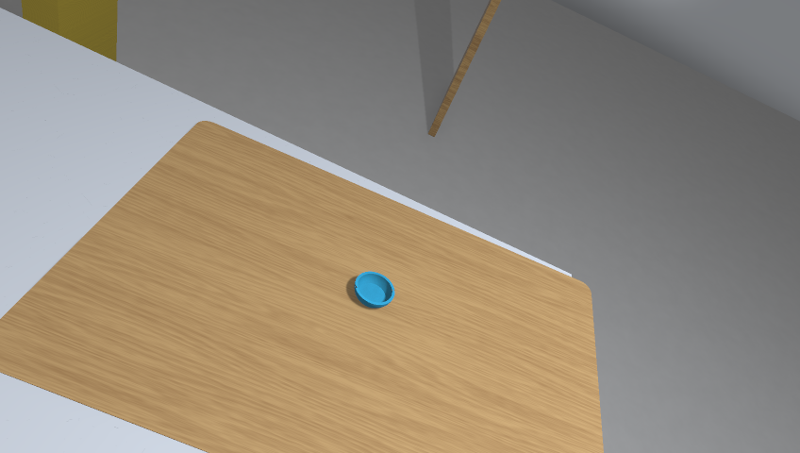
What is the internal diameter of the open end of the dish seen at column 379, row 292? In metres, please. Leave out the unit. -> 0.045
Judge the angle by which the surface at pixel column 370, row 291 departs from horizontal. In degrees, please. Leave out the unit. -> 0
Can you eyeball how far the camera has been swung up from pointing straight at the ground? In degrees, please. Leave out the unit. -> 50
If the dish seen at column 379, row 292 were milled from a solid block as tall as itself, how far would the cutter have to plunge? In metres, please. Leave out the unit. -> 0.013
